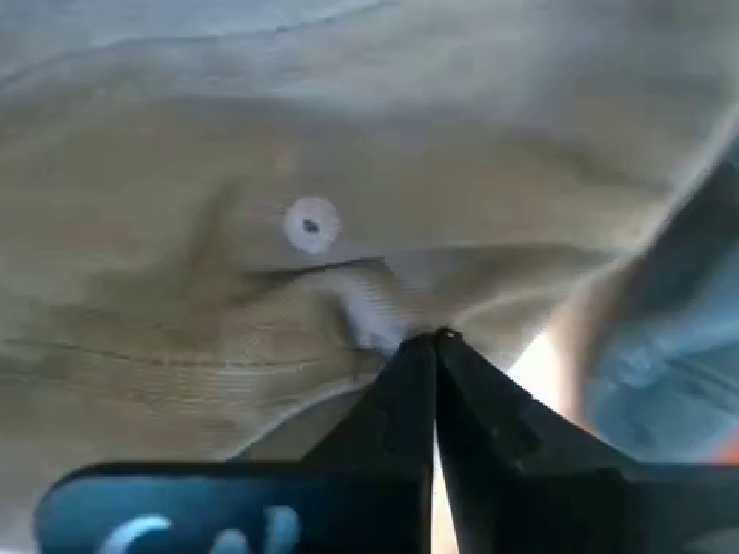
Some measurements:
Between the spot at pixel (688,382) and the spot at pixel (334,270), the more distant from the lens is the spot at pixel (688,382).
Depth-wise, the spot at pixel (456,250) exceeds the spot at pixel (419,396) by 5 centimeters.
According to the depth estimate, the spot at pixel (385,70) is 10 centimeters from the camera.
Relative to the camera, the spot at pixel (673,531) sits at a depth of 4 centimeters.
